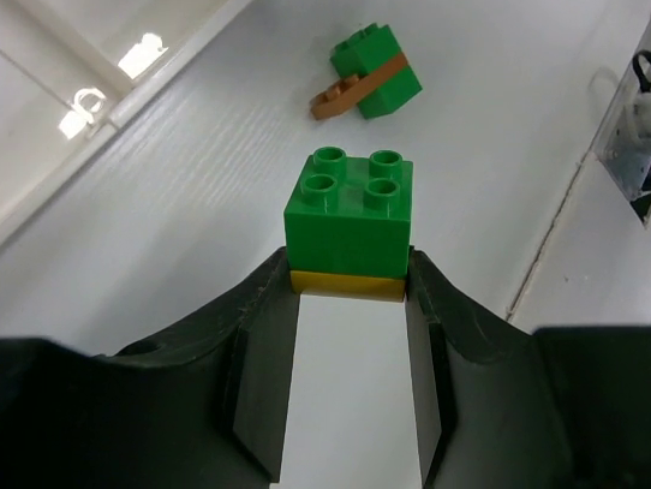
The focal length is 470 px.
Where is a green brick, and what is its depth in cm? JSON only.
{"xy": [348, 213], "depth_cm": 11.6}
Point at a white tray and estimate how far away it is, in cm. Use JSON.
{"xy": [177, 57], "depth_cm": 20.0}
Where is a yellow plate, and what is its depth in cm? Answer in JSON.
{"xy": [347, 286], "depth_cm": 12.9}
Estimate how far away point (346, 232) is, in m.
0.117
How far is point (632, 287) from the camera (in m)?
0.501
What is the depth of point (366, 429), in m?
0.325
